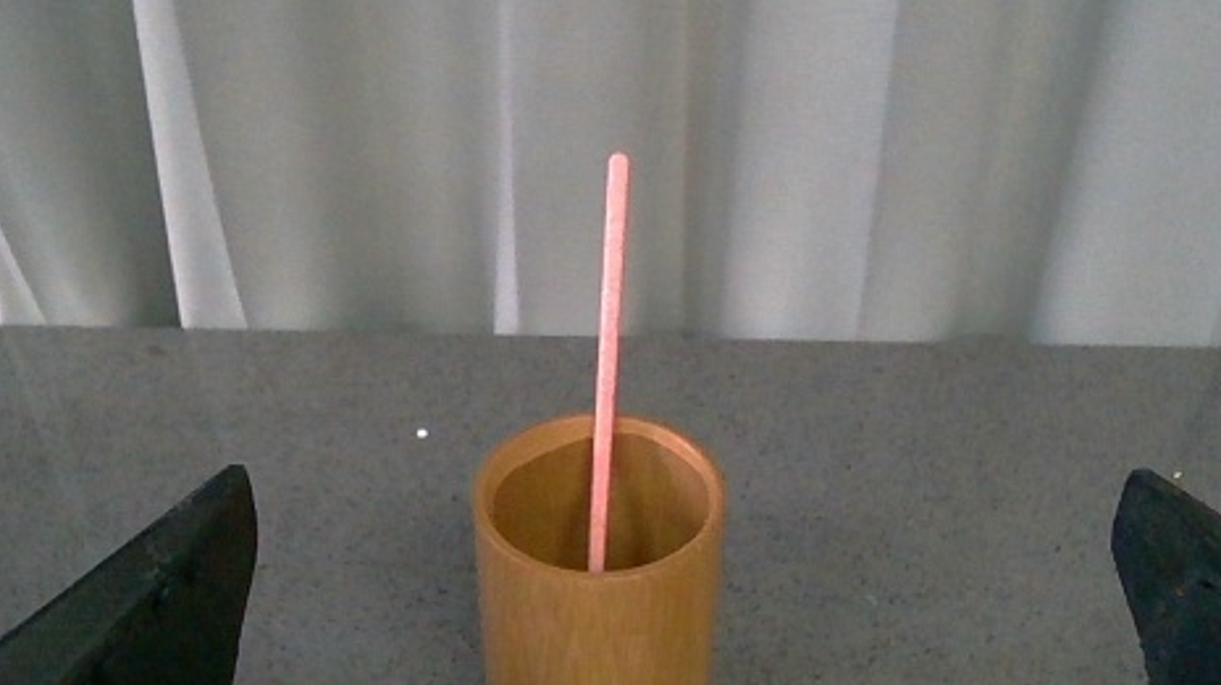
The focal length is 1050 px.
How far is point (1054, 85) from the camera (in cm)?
58.7
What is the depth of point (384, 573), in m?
0.482
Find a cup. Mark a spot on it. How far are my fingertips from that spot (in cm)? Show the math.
Where the fingertips would meet: pixel (662, 497), depth ≈ 10.0 cm
Cup: pixel (597, 657), depth ≈ 31.8 cm
Ahead = object depth - fingertip depth = 31.8 - 10.0 = 21.8 cm
Right of the fingertips ≈ -0.3 cm
Down from the fingertips ≈ 9.8 cm
Distance = sqrt(ahead^2 + right^2 + down^2) = sqrt(21.8^2 + (-0.3)^2 + 9.8^2) = 23.9 cm
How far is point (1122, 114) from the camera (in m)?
0.576
